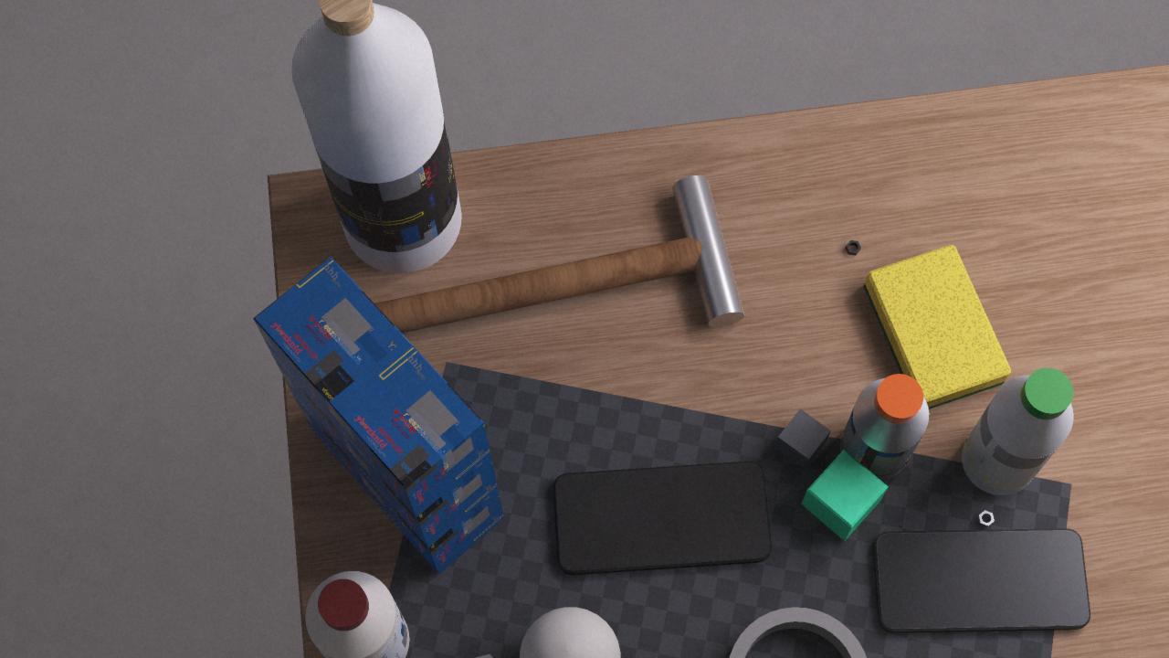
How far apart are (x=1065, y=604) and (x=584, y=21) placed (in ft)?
4.652

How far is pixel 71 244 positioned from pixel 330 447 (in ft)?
4.011

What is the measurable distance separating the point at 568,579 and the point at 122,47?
4.835 ft

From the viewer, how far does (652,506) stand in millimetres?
1239

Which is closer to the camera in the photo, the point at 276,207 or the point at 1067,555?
the point at 1067,555

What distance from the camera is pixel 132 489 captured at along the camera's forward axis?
2.226 metres

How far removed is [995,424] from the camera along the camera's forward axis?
45.45 inches

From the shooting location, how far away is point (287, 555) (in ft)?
7.198

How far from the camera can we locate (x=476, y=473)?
1108mm

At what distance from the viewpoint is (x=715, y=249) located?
1287mm

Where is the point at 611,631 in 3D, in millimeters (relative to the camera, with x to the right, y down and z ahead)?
(18, 198, 1172)

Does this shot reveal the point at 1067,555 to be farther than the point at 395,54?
Yes

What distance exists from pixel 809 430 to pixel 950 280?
0.506 feet

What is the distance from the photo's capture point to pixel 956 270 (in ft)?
4.201

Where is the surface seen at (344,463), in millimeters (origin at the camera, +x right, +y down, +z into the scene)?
(-166, 93, 1237)

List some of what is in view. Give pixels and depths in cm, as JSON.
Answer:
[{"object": "cube", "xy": [802, 439], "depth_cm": 123.6}]

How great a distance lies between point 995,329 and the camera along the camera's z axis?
4.236ft

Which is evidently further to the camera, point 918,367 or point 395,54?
point 918,367
